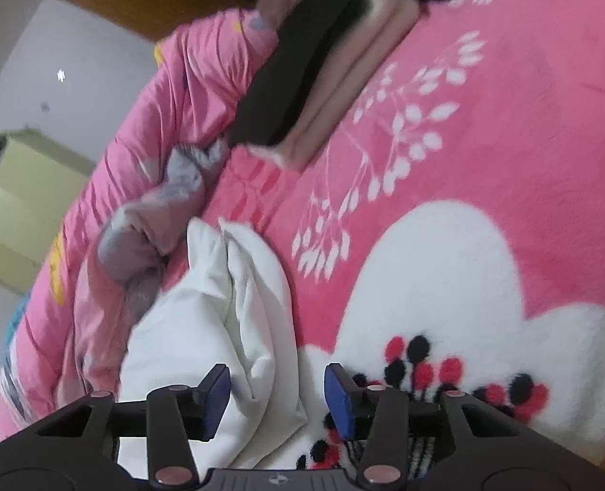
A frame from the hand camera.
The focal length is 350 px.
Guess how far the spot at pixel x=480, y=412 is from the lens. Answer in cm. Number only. 7.4
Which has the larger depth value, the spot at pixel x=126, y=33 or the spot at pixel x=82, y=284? spot at pixel x=126, y=33
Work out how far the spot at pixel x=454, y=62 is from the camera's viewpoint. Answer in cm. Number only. 20.3
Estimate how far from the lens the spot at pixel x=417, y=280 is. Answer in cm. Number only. 14.6
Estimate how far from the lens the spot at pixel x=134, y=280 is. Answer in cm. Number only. 63.2
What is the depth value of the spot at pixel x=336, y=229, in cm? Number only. 22.4
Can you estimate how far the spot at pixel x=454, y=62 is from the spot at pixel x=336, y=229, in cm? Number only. 14.3
